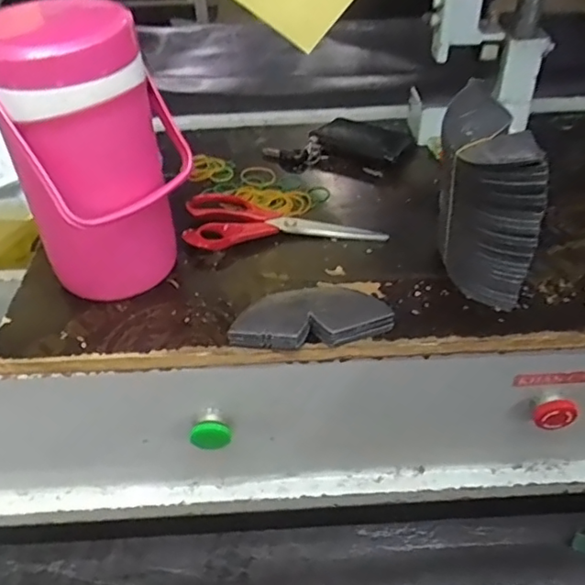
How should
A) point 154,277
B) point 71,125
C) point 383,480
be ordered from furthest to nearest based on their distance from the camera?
point 383,480 > point 154,277 > point 71,125

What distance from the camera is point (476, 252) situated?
52.4cm

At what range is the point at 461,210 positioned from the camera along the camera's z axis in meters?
0.518

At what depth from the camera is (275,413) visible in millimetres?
596

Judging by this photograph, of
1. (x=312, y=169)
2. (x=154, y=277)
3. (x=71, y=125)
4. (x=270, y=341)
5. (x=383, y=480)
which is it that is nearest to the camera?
(x=71, y=125)

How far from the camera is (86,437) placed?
0.654 metres

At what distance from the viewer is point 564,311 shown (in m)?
0.539

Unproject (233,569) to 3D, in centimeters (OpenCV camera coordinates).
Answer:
(-6.7, 31.2, 68.8)

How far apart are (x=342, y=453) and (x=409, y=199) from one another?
282 mm

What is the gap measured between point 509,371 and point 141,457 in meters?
0.386

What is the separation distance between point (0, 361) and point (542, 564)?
0.608 meters

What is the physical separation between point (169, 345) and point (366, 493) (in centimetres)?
28.5

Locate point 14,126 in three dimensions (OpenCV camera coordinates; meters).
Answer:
(-0.204, -0.122, 0.447)

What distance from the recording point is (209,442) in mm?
570

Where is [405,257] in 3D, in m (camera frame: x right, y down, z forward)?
(0.110, -0.034, 0.595)

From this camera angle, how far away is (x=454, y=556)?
0.694 meters

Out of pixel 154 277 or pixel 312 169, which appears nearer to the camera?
pixel 154 277

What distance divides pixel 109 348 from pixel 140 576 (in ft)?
1.042

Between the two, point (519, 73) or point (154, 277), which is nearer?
point (154, 277)

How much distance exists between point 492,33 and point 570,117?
0.686ft

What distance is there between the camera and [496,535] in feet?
2.332

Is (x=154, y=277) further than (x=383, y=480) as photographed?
No

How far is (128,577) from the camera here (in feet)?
2.257
